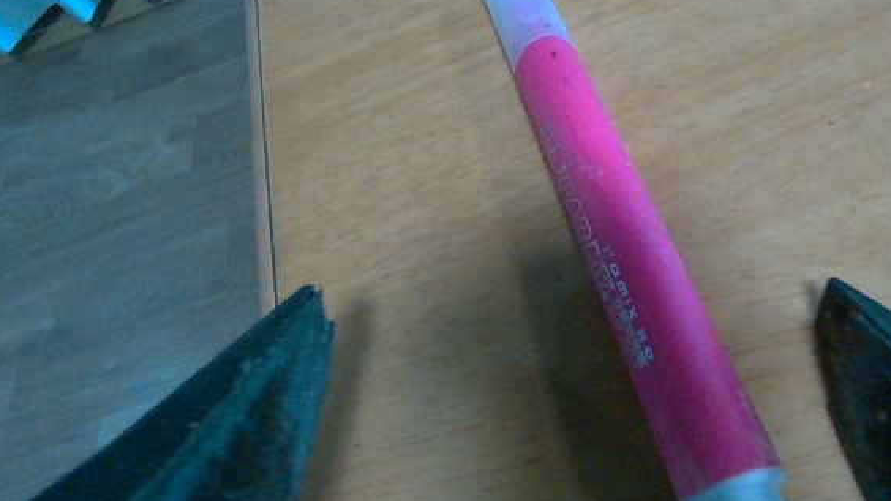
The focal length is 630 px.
Query: Relative to where the hand is now, is the pink marker located at <721, 462> left or right? Tell me briefly.
Result: The pink marker located at <721, 462>? right.
